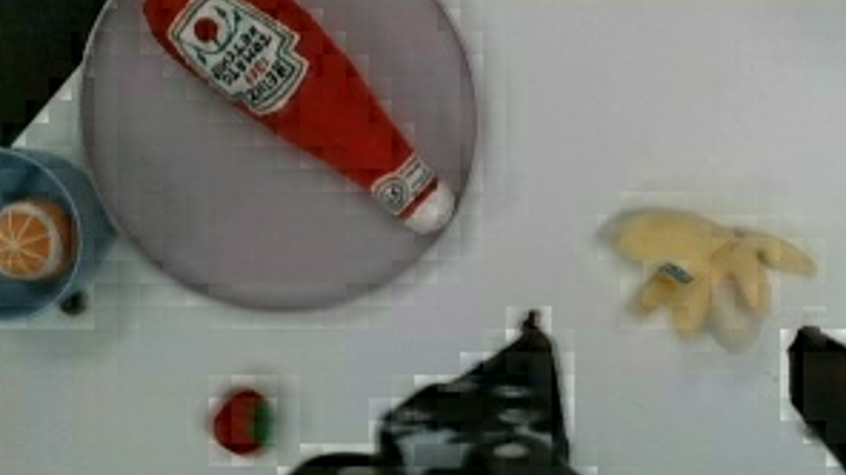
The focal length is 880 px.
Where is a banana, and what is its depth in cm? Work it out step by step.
Pixel: (707, 273)
Opposite edges: (685, 337), (716, 221)
Apparent size = sqrt((716 - 685)**2 + (337 - 221)**2) = 120 px
True size ~ 7.8 cm
Depth = focal length * true size / apparent size = 880 * 7.8 / 120 = 57.2 cm
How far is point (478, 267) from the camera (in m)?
0.570
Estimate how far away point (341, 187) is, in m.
0.571
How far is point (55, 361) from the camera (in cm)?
56.3
